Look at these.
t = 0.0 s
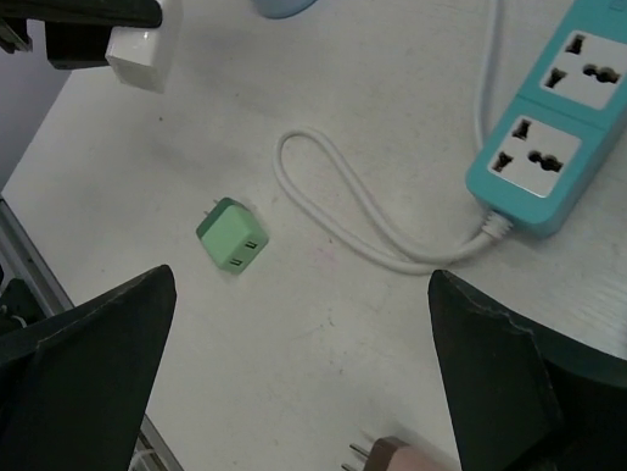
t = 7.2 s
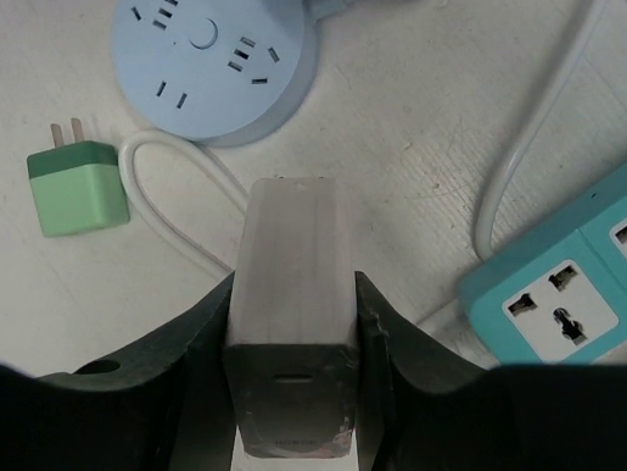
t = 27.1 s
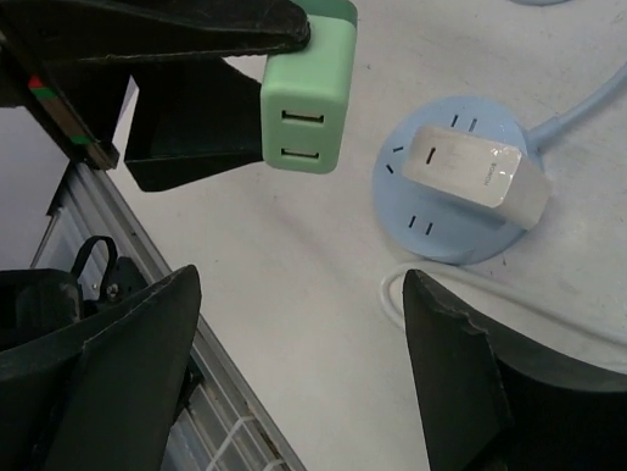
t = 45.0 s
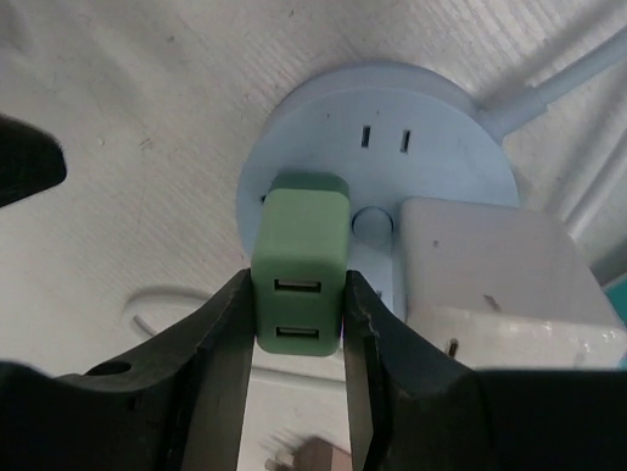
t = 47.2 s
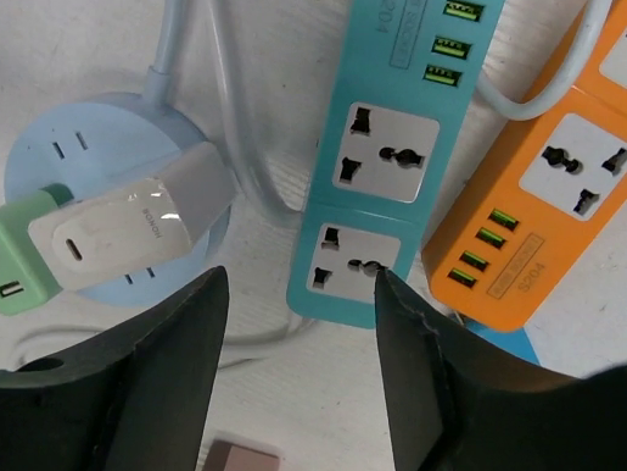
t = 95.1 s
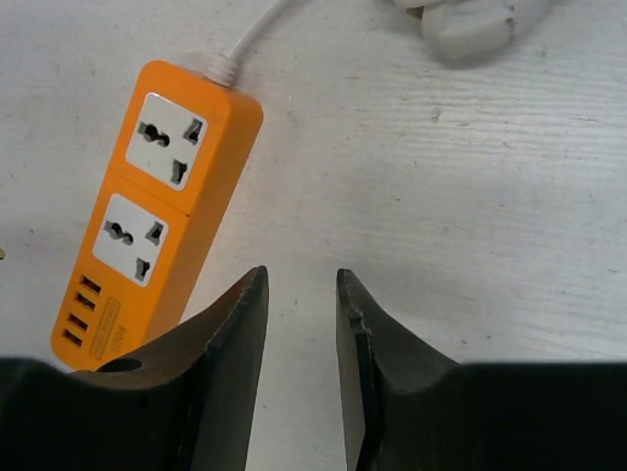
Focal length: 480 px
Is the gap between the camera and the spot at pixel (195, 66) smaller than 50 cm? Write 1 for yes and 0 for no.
1
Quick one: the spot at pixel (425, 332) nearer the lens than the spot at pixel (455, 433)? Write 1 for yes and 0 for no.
0
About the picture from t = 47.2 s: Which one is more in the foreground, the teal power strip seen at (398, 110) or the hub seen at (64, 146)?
The teal power strip.
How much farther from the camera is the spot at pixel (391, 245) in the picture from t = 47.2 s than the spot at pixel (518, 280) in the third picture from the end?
6.6 cm.
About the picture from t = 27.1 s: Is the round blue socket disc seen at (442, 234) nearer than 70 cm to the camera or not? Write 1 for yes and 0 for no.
1
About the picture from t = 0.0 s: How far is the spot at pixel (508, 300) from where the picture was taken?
26.4 cm.
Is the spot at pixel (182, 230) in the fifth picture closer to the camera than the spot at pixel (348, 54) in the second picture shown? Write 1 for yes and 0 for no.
1
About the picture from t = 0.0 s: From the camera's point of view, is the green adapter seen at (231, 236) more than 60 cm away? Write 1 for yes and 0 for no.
0
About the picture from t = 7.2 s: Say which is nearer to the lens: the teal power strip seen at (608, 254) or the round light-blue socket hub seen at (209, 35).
The teal power strip.
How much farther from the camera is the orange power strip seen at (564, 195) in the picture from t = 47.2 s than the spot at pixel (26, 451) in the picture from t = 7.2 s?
14.9 cm.
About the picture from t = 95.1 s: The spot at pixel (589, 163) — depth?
18.5 cm.
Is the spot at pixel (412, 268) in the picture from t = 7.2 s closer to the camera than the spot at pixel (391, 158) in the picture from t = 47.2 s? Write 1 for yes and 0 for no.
0
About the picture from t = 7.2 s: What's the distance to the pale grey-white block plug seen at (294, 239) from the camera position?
11.7 cm.
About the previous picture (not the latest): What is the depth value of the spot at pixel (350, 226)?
19.2 cm.
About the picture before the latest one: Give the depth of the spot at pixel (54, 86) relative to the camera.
23.1 cm.
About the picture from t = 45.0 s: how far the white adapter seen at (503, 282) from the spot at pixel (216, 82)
12.4 cm.
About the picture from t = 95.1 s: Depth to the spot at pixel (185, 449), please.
6.6 cm.
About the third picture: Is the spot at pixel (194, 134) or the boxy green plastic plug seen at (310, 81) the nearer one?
The boxy green plastic plug seen at (310, 81).
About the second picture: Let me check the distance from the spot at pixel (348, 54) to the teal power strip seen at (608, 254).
15.2 cm.
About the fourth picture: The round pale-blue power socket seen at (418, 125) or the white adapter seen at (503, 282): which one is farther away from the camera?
The round pale-blue power socket.
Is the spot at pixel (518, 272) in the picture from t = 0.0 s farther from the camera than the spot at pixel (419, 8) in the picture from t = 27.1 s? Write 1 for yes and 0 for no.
0
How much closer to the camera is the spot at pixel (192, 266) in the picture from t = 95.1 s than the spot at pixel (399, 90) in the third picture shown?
11.5 cm.
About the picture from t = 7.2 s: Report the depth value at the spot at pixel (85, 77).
27.2 cm.
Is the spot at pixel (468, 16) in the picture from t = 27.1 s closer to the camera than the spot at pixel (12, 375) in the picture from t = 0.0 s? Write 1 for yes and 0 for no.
0
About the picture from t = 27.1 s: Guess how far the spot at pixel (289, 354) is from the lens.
37.4 cm.
